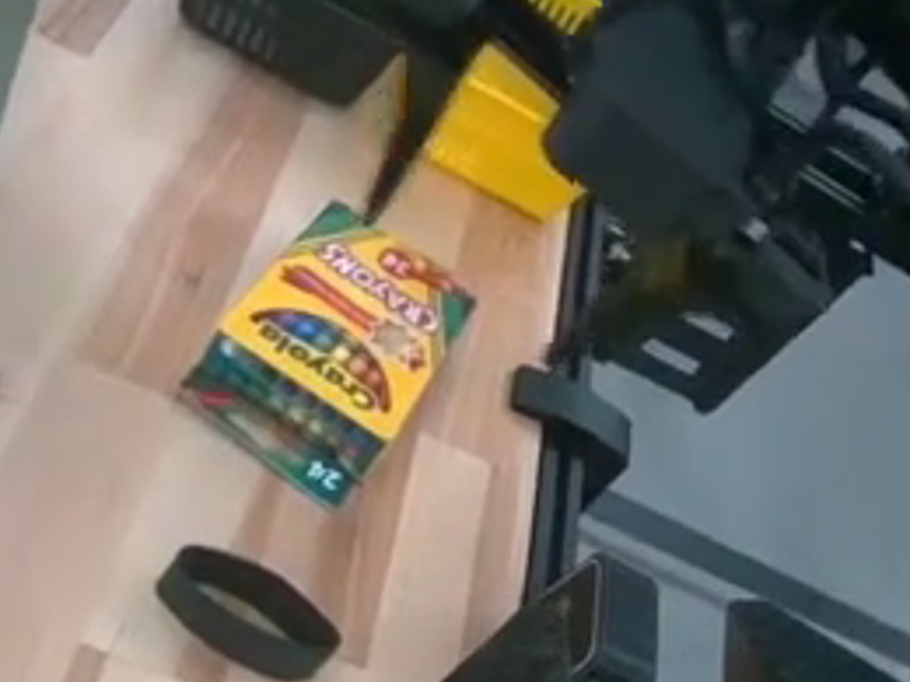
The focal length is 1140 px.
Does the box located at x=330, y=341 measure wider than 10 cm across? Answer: No
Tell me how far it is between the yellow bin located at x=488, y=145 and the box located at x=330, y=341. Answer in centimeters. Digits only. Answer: 17
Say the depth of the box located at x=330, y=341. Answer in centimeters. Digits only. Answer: 42
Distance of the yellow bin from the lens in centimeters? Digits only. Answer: 54
